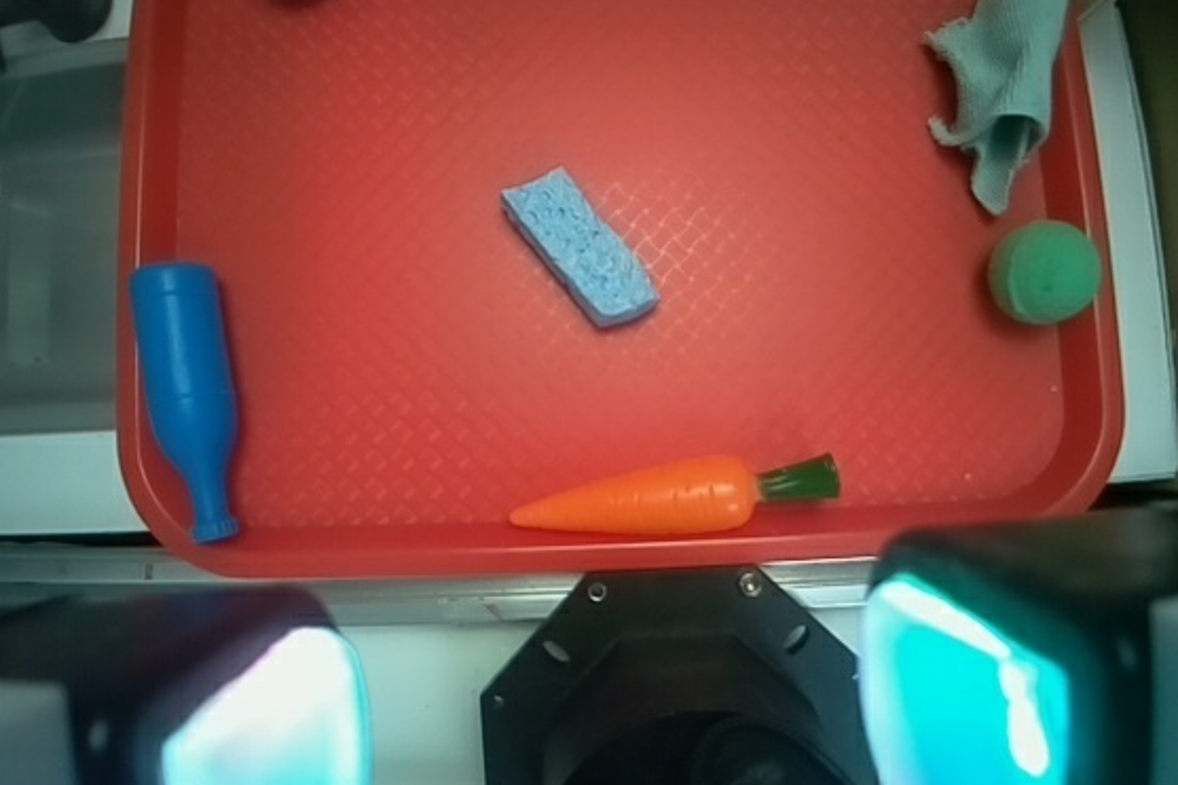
The real-world width of the green ball is close to 4.2 centimetres.
In the real scene, the cloth seen at (x=1007, y=62) and the green ball seen at (x=1041, y=271) are separated by 8.6 centimetres, point to point.
The green ball lies at roughly 26.6 centimetres from the camera.
